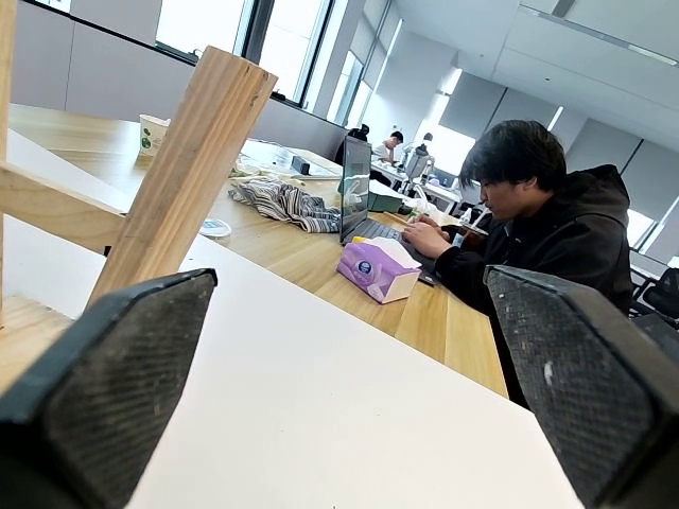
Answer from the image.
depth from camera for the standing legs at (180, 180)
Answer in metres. 0.162
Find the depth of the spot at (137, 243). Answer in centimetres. 17.2
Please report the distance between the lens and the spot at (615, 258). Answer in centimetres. 67.3
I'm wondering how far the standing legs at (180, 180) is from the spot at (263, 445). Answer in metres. 0.194
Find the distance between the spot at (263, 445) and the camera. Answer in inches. 9.4
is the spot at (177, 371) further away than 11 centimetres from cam no
